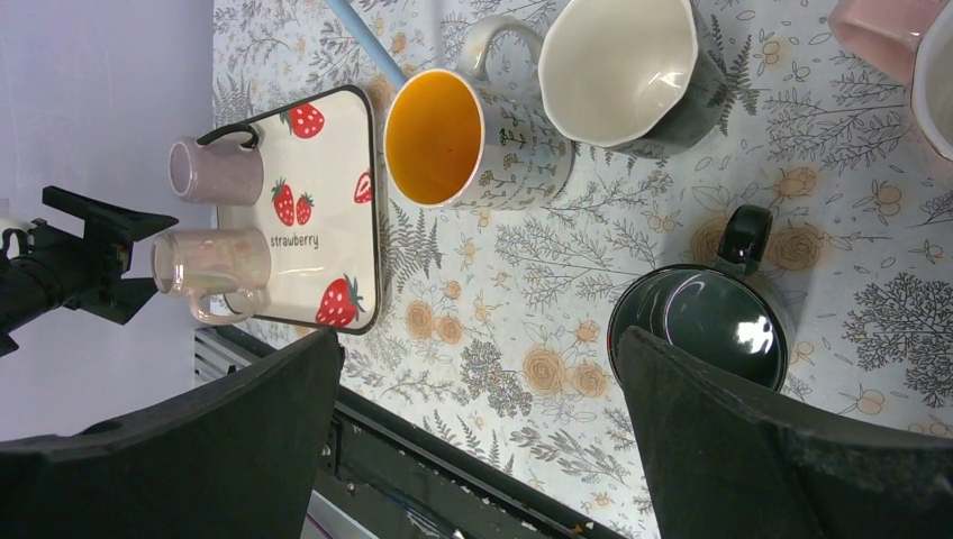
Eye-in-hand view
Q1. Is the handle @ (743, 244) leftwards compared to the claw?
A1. No

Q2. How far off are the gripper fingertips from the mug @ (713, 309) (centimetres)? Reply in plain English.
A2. approx 21.1 cm

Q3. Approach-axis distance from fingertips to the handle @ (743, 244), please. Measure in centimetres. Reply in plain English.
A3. 8.5 cm along the approach axis.

